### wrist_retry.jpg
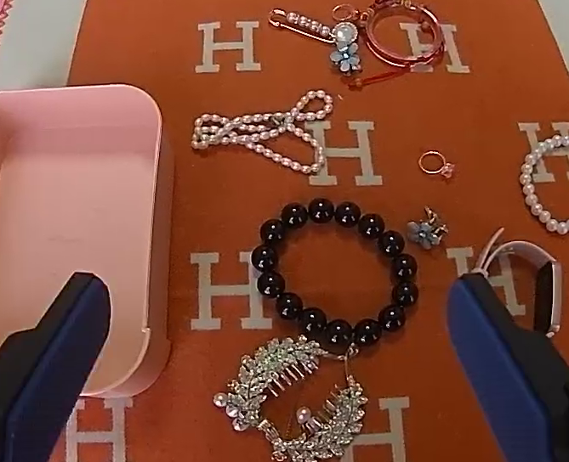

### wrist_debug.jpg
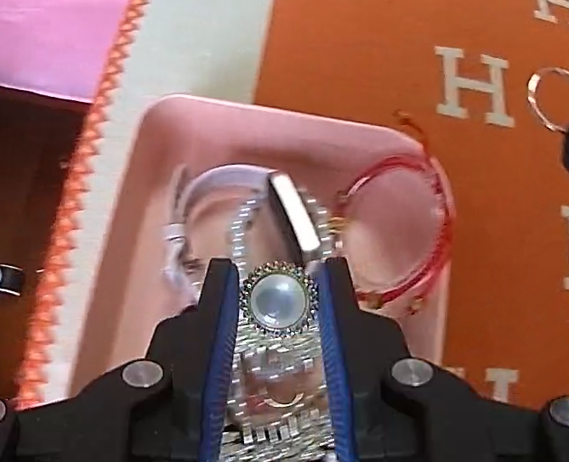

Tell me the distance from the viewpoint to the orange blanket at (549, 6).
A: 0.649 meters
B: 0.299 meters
B
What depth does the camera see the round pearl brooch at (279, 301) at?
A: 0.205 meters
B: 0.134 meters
B
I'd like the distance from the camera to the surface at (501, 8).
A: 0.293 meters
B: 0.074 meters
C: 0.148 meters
A
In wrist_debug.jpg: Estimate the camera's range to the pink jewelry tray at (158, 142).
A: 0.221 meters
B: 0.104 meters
A
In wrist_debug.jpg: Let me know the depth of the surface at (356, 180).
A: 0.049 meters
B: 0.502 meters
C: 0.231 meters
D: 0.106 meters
C
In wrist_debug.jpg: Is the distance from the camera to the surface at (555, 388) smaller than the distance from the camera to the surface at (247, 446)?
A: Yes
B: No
B
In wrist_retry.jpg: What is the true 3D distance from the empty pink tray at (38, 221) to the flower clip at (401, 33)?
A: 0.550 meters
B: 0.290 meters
B
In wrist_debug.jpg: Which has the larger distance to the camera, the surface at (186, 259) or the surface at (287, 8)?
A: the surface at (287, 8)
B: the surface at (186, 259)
A
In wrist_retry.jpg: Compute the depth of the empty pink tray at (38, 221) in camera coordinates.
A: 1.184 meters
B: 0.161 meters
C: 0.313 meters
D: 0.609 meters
C
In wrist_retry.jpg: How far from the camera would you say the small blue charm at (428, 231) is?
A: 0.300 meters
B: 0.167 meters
A
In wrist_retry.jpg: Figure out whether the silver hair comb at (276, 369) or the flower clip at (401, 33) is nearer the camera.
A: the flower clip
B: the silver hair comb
B
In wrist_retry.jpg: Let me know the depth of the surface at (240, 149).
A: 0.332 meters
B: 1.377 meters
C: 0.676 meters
A
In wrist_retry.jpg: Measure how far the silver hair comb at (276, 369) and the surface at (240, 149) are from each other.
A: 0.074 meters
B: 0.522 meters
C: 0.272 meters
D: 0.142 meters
D
